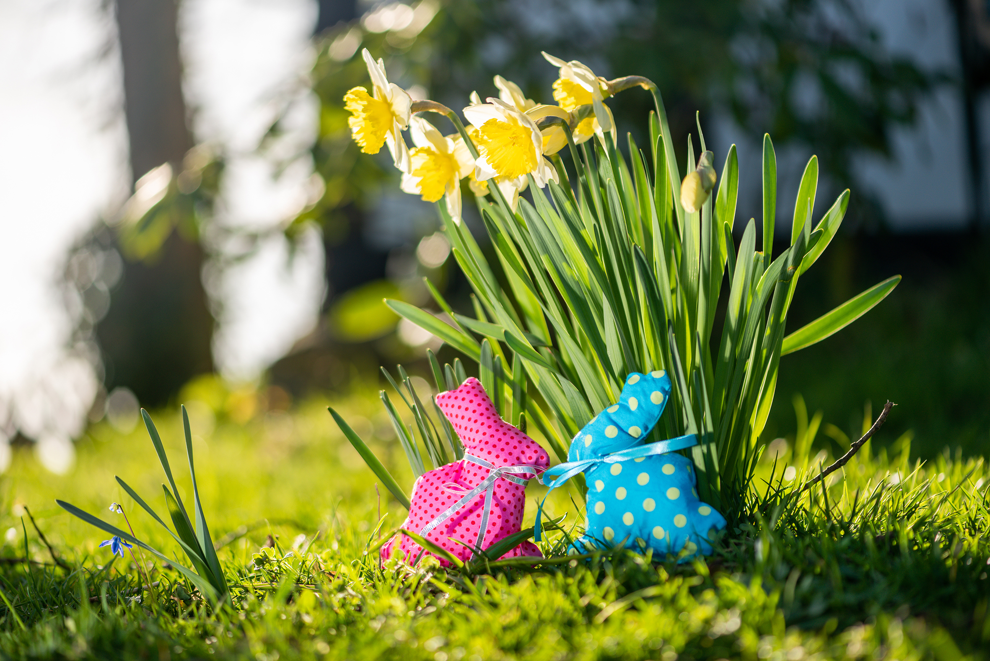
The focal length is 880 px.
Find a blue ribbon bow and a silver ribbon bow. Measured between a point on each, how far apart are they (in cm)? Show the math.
Blue ribbon bow: at (608, 459), depth ~ 62.0 cm
Silver ribbon bow: at (482, 489), depth ~ 64.7 cm
Offset in the image plane ~ 9.2 cm
Depth offset = 64.7 - 62.0 = 2.7 cm
Total distance = sqrt(offset in the image plane**2 + depth offset**2) = sqrt(9.2**2 + 2.7**2) = 9.6 cm
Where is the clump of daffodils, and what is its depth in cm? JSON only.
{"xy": [489, 135], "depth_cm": 61.4}
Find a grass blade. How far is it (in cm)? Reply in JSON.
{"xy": [199, 511], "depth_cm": 64.2}
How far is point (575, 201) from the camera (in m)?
0.666
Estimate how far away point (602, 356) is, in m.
0.668
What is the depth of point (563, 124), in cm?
64.9
